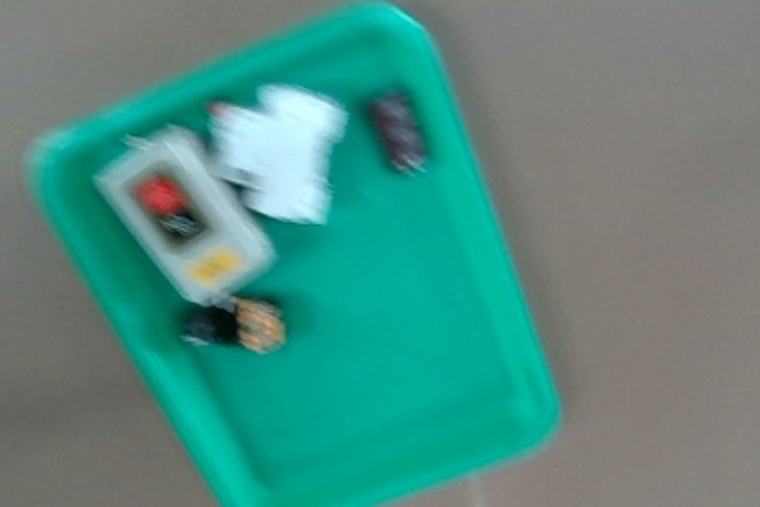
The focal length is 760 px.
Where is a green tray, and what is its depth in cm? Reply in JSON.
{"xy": [408, 383], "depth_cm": 56.6}
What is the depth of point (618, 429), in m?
0.599
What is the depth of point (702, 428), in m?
0.603
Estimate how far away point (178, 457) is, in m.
0.584
